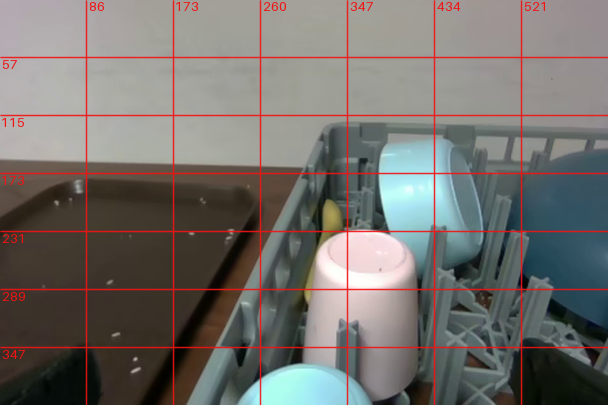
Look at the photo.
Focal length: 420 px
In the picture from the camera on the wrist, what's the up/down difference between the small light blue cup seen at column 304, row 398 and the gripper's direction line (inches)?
2.2 inches down.

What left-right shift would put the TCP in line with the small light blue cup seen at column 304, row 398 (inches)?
0.1 inches right, approximately.

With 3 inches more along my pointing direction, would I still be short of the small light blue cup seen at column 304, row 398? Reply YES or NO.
NO

